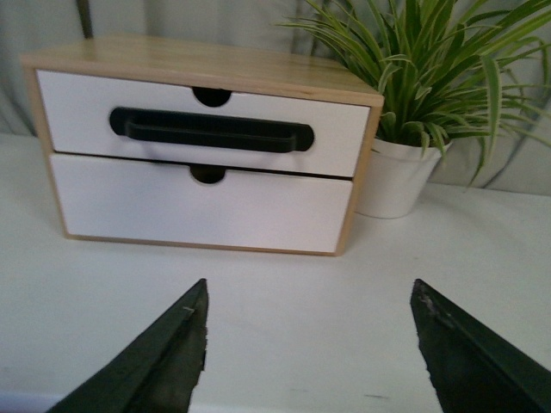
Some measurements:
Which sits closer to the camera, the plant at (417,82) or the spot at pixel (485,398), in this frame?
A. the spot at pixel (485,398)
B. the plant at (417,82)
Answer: A
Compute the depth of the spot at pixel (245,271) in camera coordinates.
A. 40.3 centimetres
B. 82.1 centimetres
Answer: A
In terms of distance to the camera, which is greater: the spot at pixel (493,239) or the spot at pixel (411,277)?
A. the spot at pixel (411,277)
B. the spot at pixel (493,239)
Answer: B
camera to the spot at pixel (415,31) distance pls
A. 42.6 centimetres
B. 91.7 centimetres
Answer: A
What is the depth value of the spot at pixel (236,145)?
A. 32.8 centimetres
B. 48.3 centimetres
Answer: A
